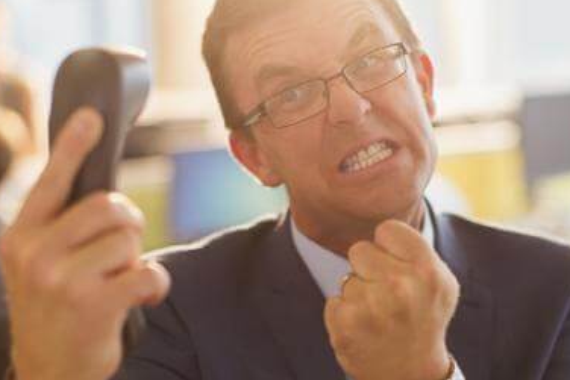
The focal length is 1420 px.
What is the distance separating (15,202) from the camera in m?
4.50

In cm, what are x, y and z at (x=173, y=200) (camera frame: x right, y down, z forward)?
(-35, 3, 448)

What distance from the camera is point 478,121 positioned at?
6.13 metres

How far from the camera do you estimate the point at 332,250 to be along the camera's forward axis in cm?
145

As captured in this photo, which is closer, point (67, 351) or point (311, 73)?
point (67, 351)

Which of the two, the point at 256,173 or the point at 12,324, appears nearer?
the point at 12,324

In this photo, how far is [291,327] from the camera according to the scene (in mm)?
1417

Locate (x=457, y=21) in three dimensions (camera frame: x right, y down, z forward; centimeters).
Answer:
(109, -106, 900)

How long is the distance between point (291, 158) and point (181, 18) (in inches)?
274

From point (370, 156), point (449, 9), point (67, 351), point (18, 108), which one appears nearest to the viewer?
point (67, 351)

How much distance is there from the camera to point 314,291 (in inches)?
56.7

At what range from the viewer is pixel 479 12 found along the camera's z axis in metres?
9.04

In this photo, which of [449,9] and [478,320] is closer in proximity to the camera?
[478,320]

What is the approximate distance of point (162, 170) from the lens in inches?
188

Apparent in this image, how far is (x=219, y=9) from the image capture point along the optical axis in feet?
4.46

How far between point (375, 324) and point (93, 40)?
1209 cm

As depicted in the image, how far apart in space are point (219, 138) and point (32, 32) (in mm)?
7613

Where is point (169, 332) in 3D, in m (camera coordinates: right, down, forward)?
(-0.11, 0.14, 1.40)

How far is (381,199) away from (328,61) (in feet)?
0.45

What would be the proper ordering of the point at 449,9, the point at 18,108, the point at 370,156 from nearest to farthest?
the point at 370,156
the point at 18,108
the point at 449,9

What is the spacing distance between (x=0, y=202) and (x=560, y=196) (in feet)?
8.84

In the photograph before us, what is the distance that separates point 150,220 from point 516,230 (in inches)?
124

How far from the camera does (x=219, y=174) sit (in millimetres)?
4561
